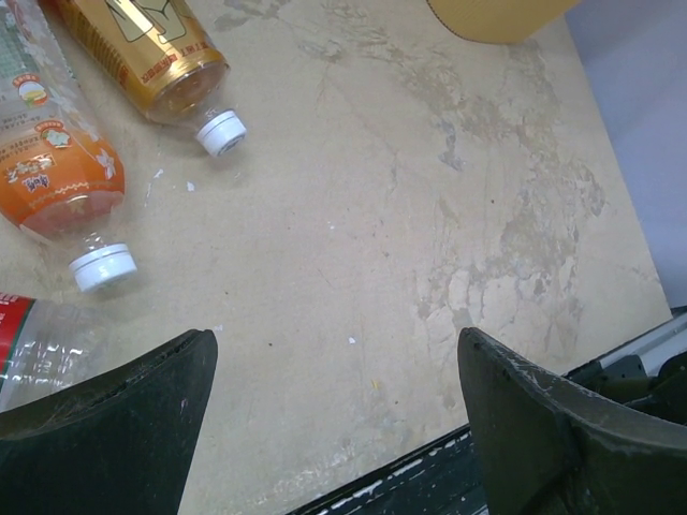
Which is at less depth: pixel (x=422, y=235) or pixel (x=581, y=297)?
Answer: Pixel (x=422, y=235), it seems.
What's the depth to pixel (x=350, y=202)?
Answer: Close to 15.6 inches.
I need to know: is pixel (x=553, y=60) nearer the camera than pixel (x=164, y=143) is?
Answer: no
What's the depth of pixel (x=364, y=314) in this frame?
Answer: Maybe 14.7 inches.
